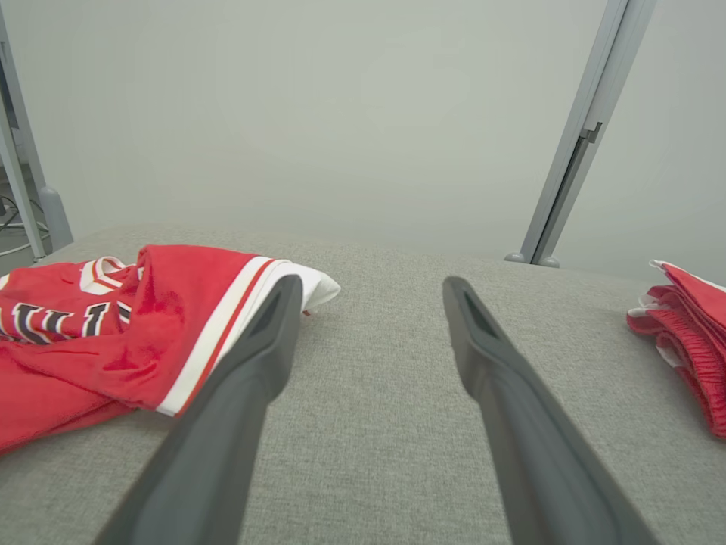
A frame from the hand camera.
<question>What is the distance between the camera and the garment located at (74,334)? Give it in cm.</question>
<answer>21.2 centimetres</answer>
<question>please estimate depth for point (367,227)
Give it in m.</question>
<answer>0.726 metres</answer>
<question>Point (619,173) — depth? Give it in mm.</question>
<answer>619 millimetres</answer>
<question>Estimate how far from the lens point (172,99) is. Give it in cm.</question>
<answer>64.3 centimetres</answer>
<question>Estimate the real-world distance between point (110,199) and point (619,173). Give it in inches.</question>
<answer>38.2 inches</answer>
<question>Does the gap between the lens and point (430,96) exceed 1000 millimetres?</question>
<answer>no</answer>
